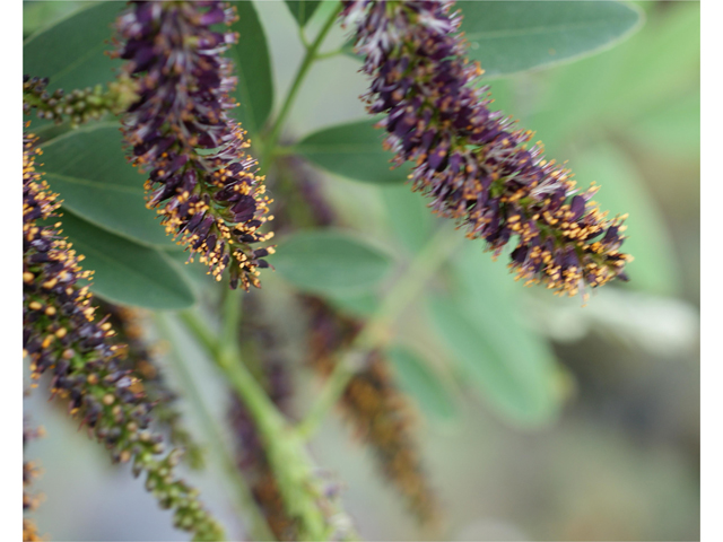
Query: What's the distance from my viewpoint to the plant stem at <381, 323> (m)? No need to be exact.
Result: 0.14m
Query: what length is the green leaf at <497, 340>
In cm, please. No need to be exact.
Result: 4cm
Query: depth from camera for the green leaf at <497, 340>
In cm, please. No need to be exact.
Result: 15cm
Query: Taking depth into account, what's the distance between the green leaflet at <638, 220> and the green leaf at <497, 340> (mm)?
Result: 47mm
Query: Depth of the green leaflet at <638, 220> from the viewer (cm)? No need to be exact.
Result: 17cm
